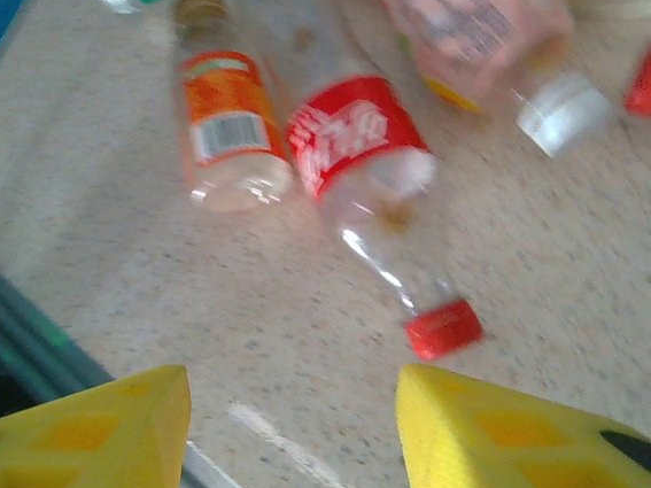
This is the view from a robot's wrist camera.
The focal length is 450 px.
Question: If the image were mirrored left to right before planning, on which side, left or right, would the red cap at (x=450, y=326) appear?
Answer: left

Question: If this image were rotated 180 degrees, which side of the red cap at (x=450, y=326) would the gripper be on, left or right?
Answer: right

